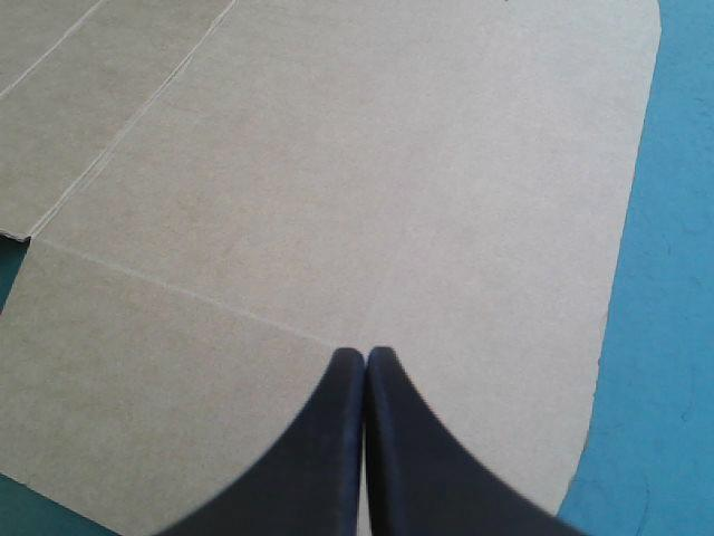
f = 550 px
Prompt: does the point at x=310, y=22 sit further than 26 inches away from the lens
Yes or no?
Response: no

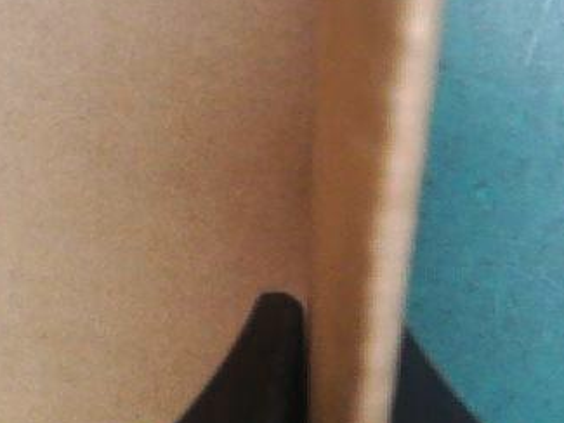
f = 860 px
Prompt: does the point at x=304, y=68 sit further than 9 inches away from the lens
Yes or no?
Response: no

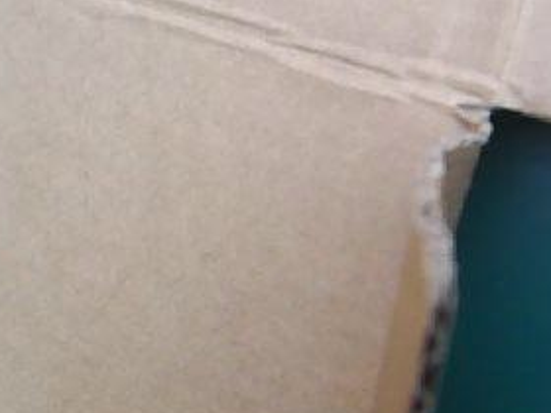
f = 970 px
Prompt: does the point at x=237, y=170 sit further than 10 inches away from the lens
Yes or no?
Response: no

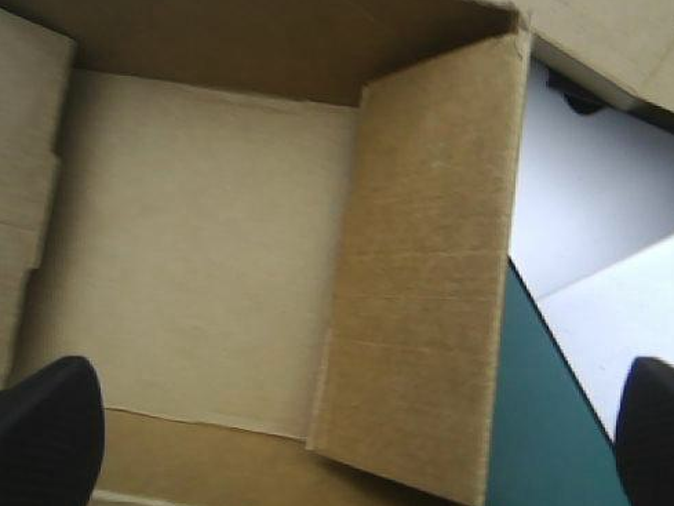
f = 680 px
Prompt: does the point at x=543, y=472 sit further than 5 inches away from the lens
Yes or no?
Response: yes

